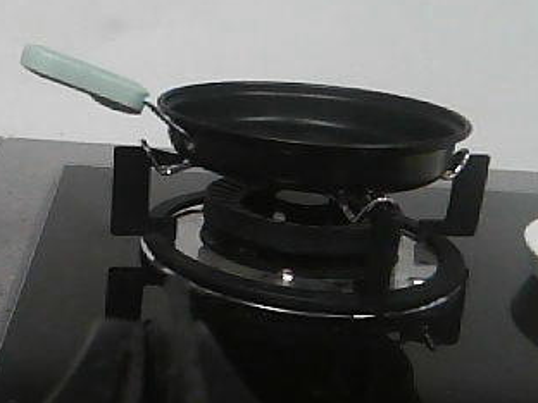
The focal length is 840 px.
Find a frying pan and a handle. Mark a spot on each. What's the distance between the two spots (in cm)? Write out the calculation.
Frying pan: pixel (395, 148), depth ≈ 39.9 cm
Handle: pixel (116, 92), depth ≈ 37.2 cm
Offset across the image ≈ 13.2 cm
Depth offset = 39.9 - 37.2 = 2.7 cm
Total distance = √(offset across the image² + depth offset²) = √(13.2² + 2.7²) = 13.5 cm
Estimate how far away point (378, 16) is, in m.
0.715
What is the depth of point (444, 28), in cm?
71.9
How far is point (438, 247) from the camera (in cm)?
48.4
